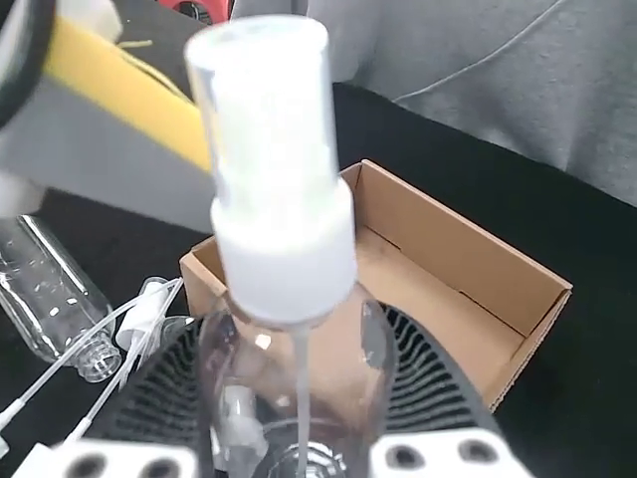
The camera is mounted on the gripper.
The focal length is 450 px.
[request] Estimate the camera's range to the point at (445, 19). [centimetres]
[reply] 39.0 cm.
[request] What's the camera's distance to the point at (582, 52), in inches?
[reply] 13.9 in.
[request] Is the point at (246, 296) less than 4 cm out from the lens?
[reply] No.
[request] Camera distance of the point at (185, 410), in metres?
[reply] 0.090 m.
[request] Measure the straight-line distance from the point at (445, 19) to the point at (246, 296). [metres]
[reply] 0.379 m.
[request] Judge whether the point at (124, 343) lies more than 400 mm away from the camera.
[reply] No.
